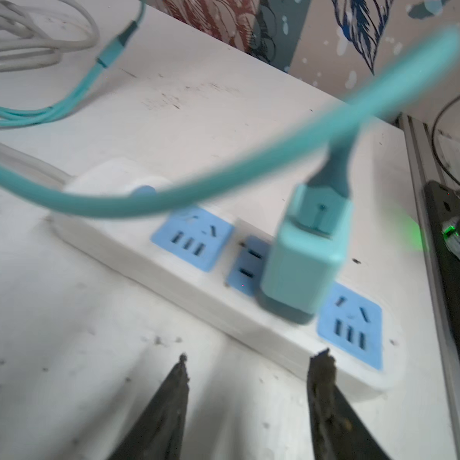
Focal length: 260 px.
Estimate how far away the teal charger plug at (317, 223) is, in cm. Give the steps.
Actual size ≈ 2.4 cm
Opposite edges: (286, 210), (349, 236)
Apparent size = √((349 - 286)² + (236 - 210)²) = 68 px
Depth = focal length × actual size / apparent size = 260 × 2.4 / 68 = 9.2 cm
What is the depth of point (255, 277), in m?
0.131
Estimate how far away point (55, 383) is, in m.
0.106
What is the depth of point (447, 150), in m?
0.406
